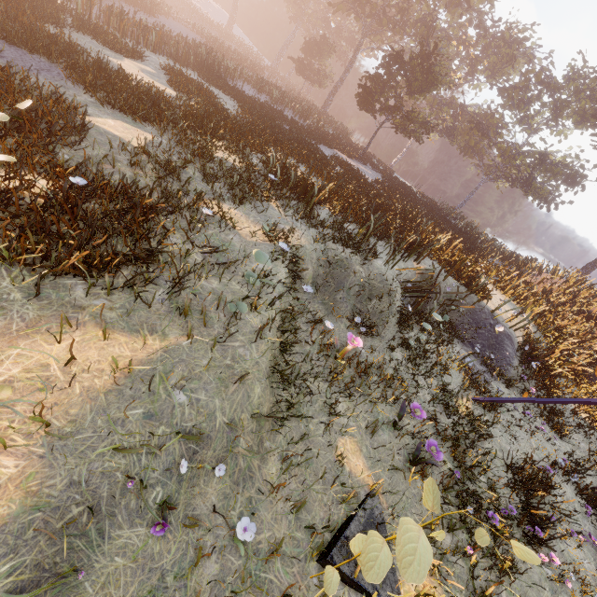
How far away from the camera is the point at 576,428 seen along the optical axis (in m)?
9.89

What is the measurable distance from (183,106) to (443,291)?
11557 mm

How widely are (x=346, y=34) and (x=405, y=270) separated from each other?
2459 inches

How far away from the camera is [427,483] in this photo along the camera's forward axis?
288 cm

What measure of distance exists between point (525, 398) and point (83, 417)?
913cm

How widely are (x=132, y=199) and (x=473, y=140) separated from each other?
42.0 m

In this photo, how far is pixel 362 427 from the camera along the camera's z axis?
218 inches

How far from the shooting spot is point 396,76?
71.8ft

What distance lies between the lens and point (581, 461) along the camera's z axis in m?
8.88

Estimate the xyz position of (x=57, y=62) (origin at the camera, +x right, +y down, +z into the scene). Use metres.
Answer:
(-6.47, -6.34, 8.01)

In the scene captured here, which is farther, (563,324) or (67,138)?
(563,324)

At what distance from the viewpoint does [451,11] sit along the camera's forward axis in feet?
93.9

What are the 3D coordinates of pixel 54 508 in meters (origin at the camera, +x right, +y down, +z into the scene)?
(-1.82, 1.57, 2.23)

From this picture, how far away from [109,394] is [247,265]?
3.28m

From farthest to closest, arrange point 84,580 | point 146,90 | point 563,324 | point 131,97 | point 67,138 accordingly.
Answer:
point 563,324 → point 146,90 → point 131,97 → point 67,138 → point 84,580

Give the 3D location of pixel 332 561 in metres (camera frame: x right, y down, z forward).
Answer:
(0.39, 3.02, 3.43)

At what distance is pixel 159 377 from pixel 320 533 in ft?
8.55

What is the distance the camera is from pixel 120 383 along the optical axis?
2.94 m

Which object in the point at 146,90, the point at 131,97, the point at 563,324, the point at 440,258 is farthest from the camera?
the point at 563,324

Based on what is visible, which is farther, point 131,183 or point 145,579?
point 131,183

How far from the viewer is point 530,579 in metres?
4.96

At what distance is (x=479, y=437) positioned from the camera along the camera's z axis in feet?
22.3

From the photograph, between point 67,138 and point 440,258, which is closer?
point 67,138
